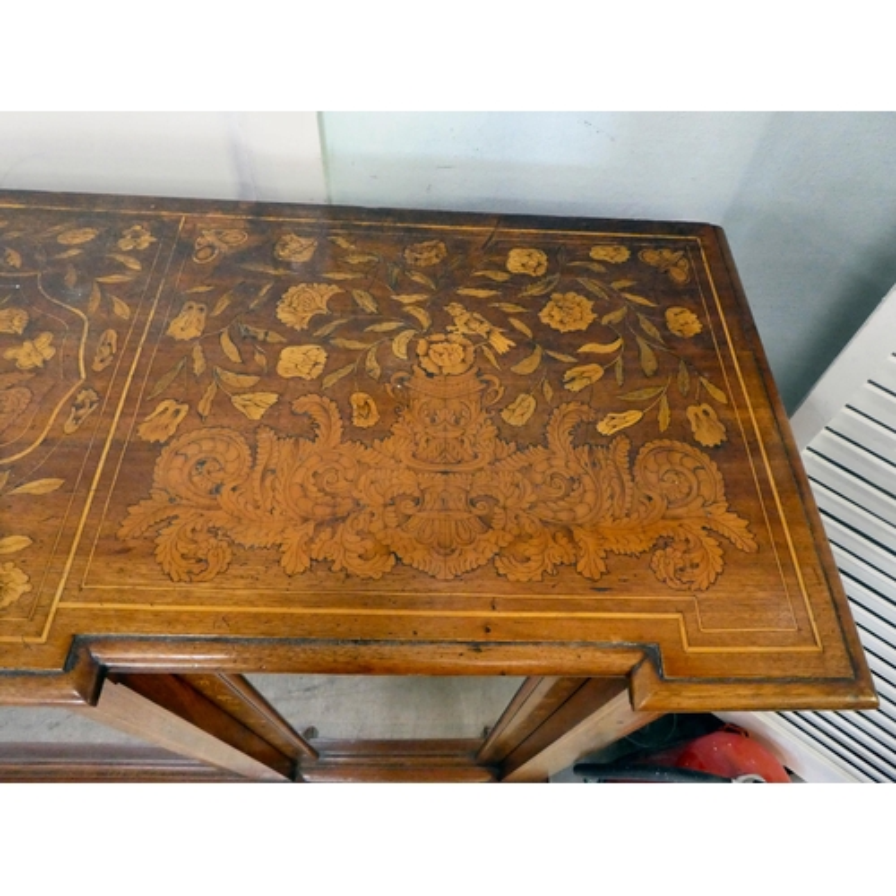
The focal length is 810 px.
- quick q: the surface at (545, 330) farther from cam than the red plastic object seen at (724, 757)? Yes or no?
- no
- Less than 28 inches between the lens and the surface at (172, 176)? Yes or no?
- no
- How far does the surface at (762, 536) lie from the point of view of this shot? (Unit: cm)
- 76.0 centimetres
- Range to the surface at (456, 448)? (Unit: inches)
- 31.0 inches
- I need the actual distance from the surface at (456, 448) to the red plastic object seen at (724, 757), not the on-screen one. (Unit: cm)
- 72.8 centimetres
